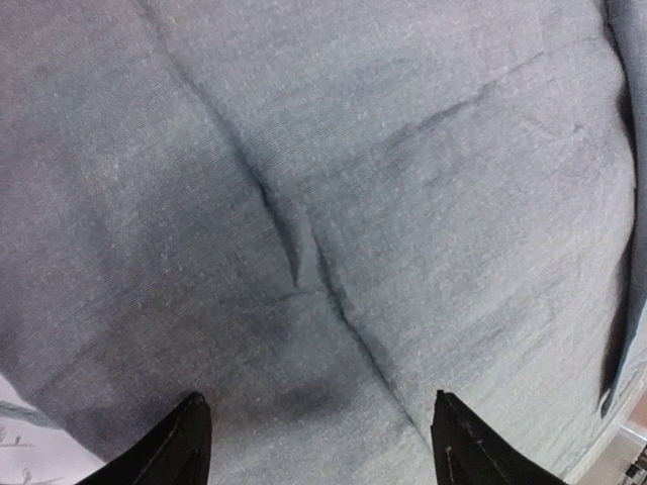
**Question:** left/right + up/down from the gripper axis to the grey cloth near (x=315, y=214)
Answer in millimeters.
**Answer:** It's 2 millimeters left and 51 millimeters up in the gripper's frame.

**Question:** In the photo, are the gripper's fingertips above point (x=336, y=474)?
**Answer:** Yep.

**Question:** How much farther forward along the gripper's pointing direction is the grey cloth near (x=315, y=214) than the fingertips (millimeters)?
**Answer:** Close to 28 millimeters.

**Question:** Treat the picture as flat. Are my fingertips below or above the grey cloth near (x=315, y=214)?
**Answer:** The fingertips appear below the grey cloth near (x=315, y=214) in the picture.

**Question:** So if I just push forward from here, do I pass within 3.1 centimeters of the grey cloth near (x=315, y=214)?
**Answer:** Nope

